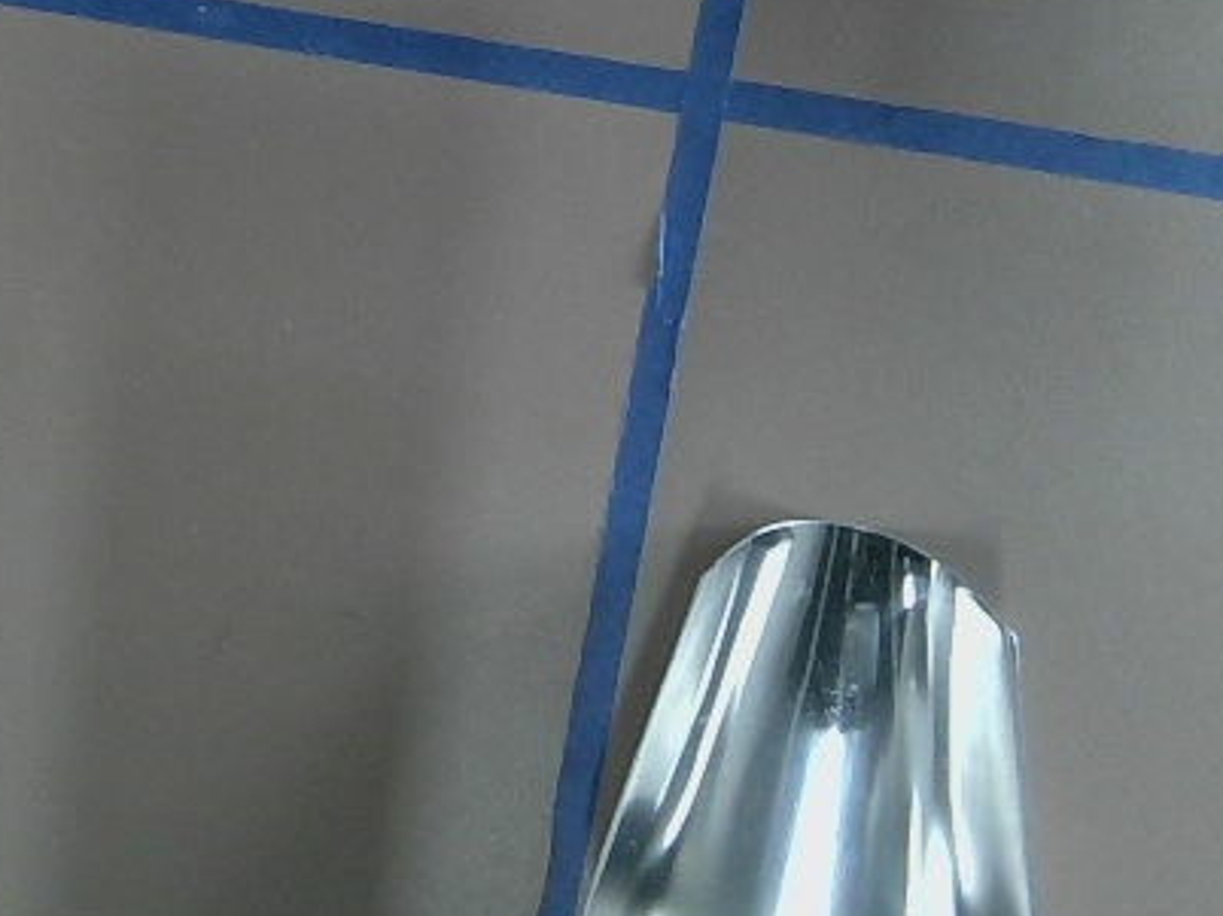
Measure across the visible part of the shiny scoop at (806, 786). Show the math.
Physical size: about 9.0 cm
Endpoints: (628, 786), (1020, 786)
Apparent size = 1020 - 628 = 392 px
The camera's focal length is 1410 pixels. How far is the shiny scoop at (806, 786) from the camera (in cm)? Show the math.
Distance from the camera = focal length * physical size / apparent size = 1410 * 9.0 / 392 = 32.4 cm
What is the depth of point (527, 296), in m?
0.339
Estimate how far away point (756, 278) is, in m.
0.333
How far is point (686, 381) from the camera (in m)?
0.336
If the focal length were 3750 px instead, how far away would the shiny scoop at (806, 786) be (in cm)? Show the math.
Distance from the camera = focal length * physical size / apparent size = 3750 * 9.0 / 392 = 86.1 cm
